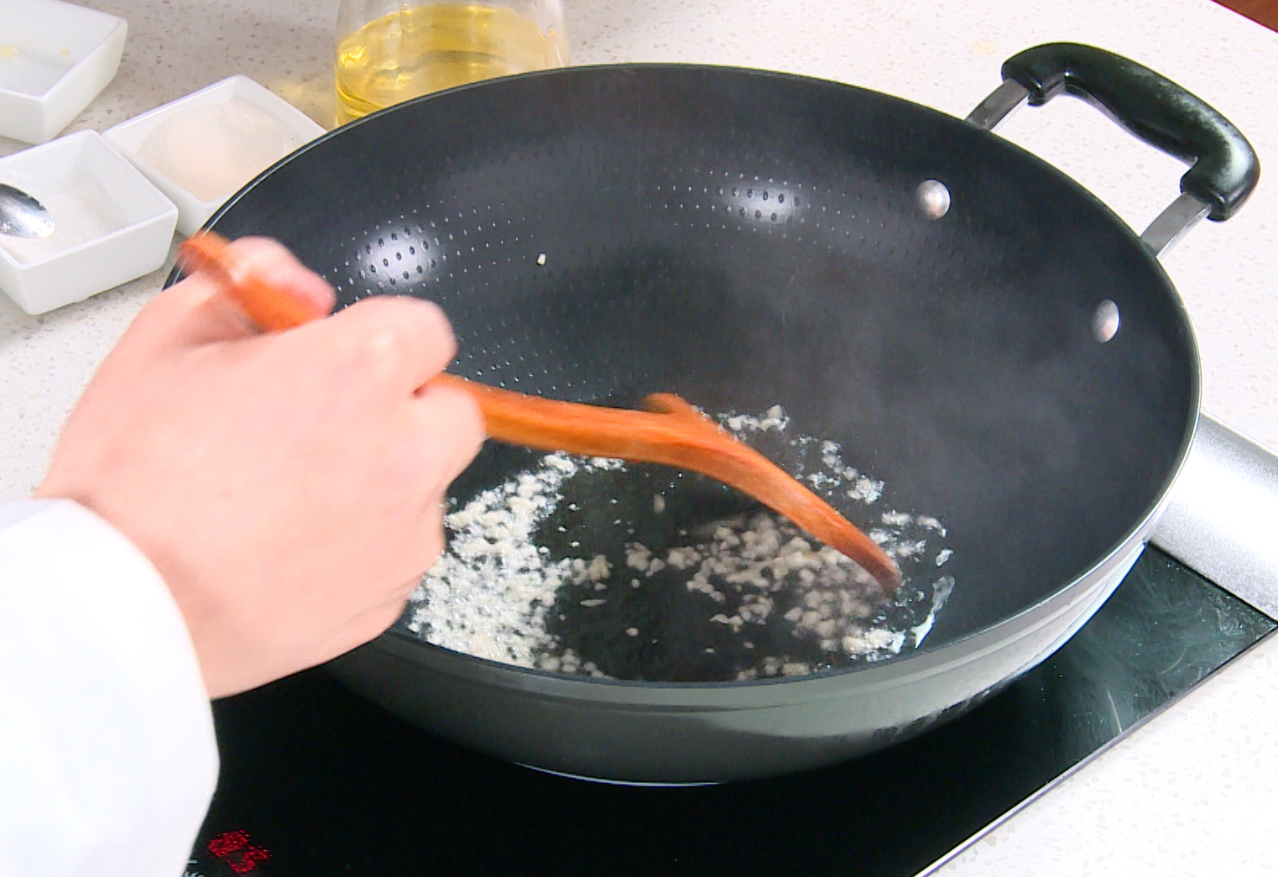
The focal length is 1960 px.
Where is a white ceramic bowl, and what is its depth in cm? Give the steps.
Pixel: (207, 96)
Endpoints: (138, 168), (294, 107)
Span in the image = √((294 - 138)² + (168 - 107)²) = 168 px
Physical span ≈ 6.2 cm
Distance = focal length × physical span / span in the image = 1960 × 6.2 / 168 = 72.3 cm
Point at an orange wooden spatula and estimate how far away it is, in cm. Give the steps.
Pixel: (589, 426)
Endpoints: (180, 257), (896, 569)
Span in the image = √((896 - 180)² + (569 - 257)²) = 781 px
Physical span ≈ 25.1 cm
Distance = focal length × physical span / span in the image = 1960 × 25.1 / 781 = 63.0 cm
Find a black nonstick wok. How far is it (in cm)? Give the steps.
Pixel: (786, 321)
Endpoints: (219, 229), (1192, 405)
Span in the image = √((1192 - 219)² + (405 - 229)²) = 989 px
Physical span ≈ 34.4 cm
Distance = focal length × physical span / span in the image = 1960 × 34.4 / 989 = 68.2 cm
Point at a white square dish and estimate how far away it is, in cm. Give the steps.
Pixel: (212, 144)
Endpoints: (136, 165), (307, 117)
Span in the image = √((307 - 136)² + (165 - 117)²) = 178 px
Physical span ≈ 6.5 cm
Distance = focal length × physical span / span in the image = 1960 × 6.5 / 178 = 71.6 cm
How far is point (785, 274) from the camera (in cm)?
71.6
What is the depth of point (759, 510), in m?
0.659
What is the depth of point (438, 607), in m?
0.609
